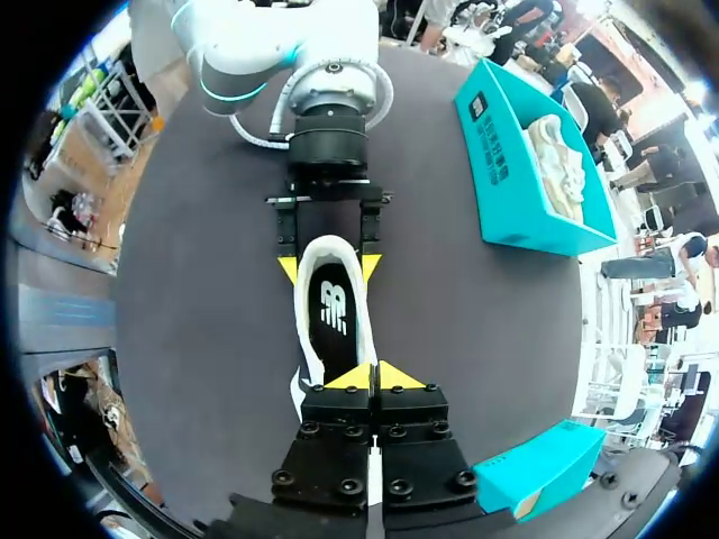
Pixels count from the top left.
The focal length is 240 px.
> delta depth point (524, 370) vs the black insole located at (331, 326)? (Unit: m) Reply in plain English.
Behind the black insole located at (331, 326), at a greater camera distance, sits point (524, 370), by 0.094 metres.
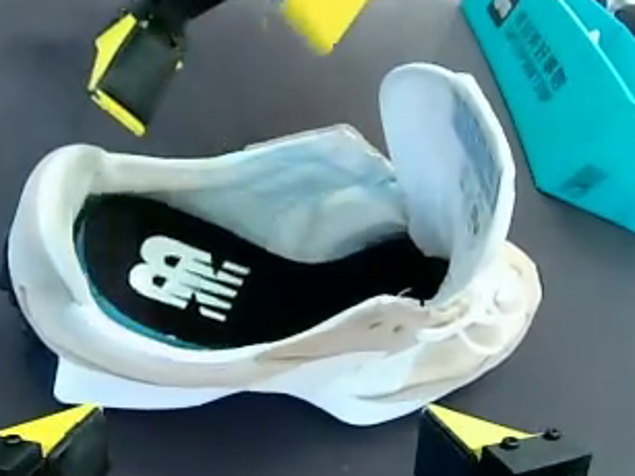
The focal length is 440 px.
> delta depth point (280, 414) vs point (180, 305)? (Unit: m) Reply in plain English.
Behind point (180, 305), at a greater camera distance, sits point (280, 414), by 0.058 metres.
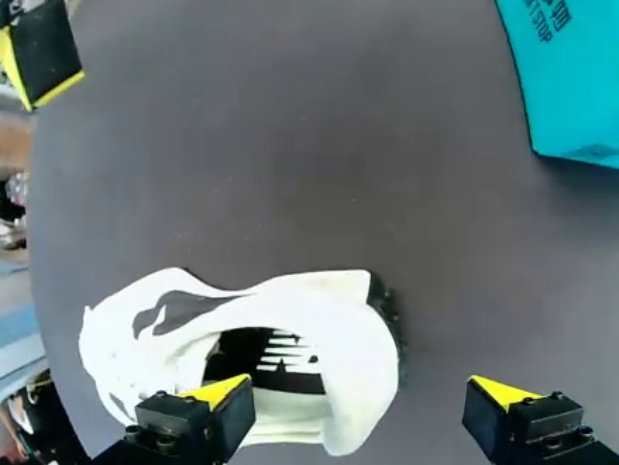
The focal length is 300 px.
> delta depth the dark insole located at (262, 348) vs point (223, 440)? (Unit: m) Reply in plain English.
Behind point (223, 440), at a greater camera distance, sits the dark insole located at (262, 348), by 0.113 metres.
